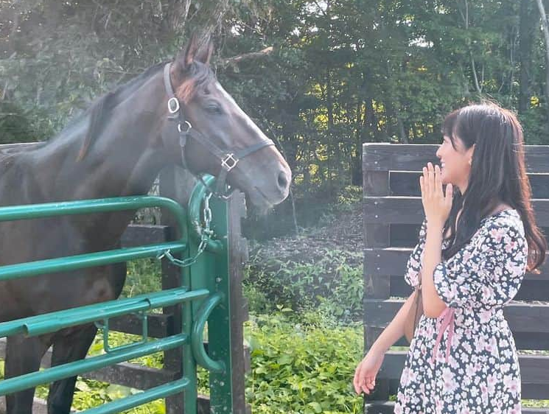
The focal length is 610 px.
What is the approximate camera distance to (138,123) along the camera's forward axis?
2.54 metres

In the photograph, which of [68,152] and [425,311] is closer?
[425,311]

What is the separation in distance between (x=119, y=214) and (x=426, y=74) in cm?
1154

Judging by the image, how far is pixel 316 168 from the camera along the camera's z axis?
1358 cm

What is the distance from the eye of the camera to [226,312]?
274 cm

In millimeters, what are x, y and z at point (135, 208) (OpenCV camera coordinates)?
(-553, 4, 2382)

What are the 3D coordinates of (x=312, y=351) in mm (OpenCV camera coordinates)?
(287, 1091, 4643)

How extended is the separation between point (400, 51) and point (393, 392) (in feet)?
35.5

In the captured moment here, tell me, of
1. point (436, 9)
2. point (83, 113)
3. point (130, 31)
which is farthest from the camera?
point (436, 9)

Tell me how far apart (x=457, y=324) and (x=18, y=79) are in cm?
680

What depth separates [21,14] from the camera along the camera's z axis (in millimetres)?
9348

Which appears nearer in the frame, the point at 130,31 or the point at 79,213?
the point at 79,213

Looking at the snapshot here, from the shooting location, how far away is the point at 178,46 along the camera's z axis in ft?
26.2

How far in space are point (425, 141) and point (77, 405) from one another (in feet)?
36.3

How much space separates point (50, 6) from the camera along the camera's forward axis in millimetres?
7785

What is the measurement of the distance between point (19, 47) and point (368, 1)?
724 cm

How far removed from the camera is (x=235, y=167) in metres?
2.40

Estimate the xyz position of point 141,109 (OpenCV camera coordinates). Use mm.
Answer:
(-567, -415, 2545)

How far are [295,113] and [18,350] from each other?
11406mm

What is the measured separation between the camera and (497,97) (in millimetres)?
13051

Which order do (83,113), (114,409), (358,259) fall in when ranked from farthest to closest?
(358,259) → (83,113) → (114,409)

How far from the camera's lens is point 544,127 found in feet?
42.9
